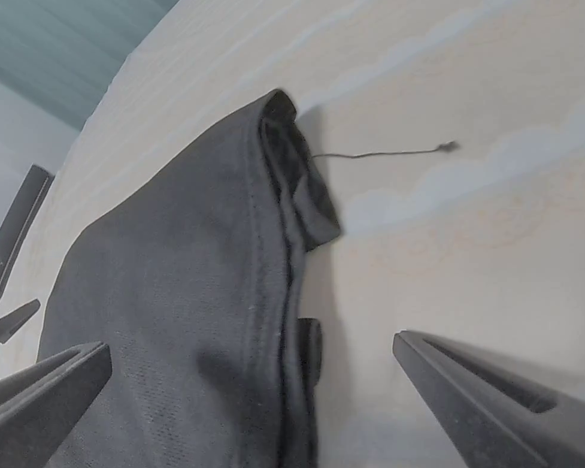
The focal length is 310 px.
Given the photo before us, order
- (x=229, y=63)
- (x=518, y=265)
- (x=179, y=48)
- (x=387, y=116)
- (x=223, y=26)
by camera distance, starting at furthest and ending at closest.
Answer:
(x=179, y=48)
(x=223, y=26)
(x=229, y=63)
(x=387, y=116)
(x=518, y=265)

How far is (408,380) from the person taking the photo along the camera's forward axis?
0.282 ft

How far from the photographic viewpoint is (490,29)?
0.11 metres

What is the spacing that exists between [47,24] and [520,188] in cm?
227.3

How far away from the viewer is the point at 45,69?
1541mm

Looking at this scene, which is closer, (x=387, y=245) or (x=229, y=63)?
(x=387, y=245)

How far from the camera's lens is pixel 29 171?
6.090 ft

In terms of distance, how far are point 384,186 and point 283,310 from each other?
0.192 ft

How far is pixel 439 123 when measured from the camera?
0.361 ft

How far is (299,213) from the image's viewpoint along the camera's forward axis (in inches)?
4.77

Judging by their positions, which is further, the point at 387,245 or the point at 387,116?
the point at 387,116

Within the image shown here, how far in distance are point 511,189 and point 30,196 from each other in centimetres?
269.2

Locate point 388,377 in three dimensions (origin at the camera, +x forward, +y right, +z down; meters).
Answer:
(0.090, 0.029, 0.043)

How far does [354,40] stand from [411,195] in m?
0.11

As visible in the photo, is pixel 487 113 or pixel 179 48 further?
pixel 179 48

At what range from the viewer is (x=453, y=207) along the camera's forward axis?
0.318 ft

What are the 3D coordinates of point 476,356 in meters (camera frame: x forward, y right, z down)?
(0.078, 0.050, 0.033)

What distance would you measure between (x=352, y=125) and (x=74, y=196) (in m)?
0.58

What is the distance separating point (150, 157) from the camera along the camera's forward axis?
0.30 metres

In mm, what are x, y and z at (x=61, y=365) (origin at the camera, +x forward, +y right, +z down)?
(68, -61, 38)

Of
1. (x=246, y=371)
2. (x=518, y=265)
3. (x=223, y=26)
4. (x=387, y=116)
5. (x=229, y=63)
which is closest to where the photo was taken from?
(x=518, y=265)

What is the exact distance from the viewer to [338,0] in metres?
0.19

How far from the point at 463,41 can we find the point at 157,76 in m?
0.52
